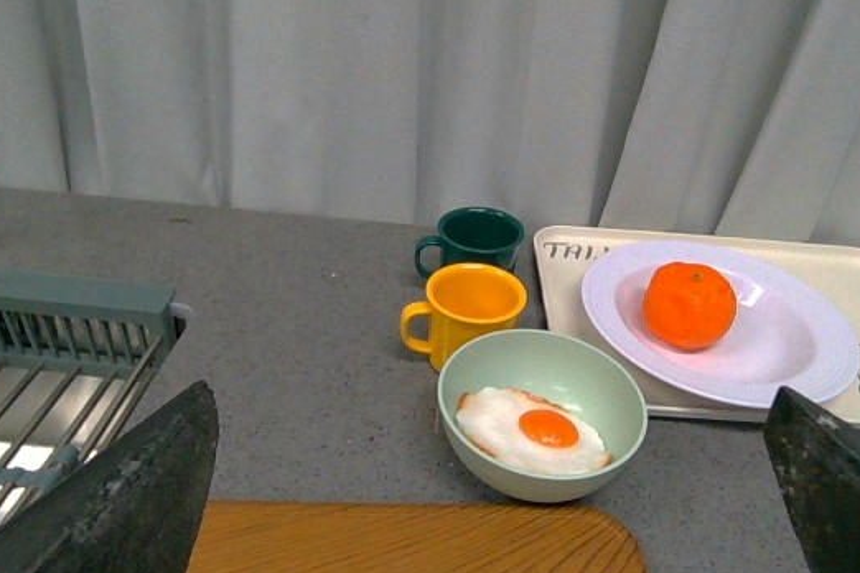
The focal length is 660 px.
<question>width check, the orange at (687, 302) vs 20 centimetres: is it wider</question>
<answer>nope</answer>
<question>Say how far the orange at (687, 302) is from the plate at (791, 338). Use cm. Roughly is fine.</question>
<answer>around 13 centimetres</answer>
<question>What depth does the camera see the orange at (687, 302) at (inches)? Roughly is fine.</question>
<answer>around 21 inches</answer>
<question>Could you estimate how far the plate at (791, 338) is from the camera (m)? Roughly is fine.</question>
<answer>around 0.58 metres</answer>
